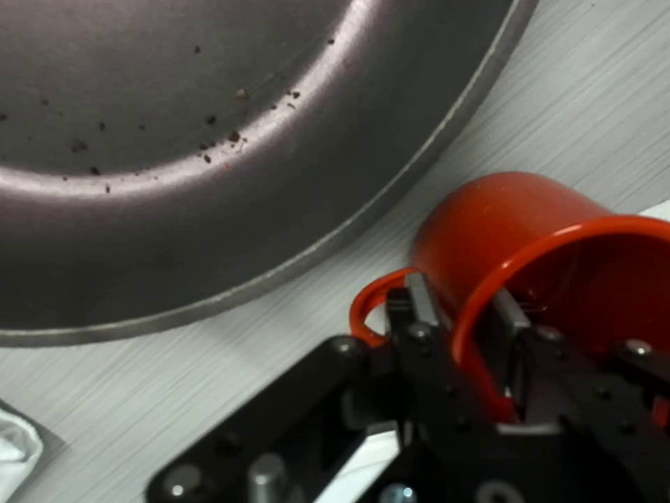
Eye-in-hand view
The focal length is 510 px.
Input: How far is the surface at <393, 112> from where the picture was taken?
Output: It's about 172 mm away.
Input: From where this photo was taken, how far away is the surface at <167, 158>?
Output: Close to 204 mm.
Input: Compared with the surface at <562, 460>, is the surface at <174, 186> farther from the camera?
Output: yes
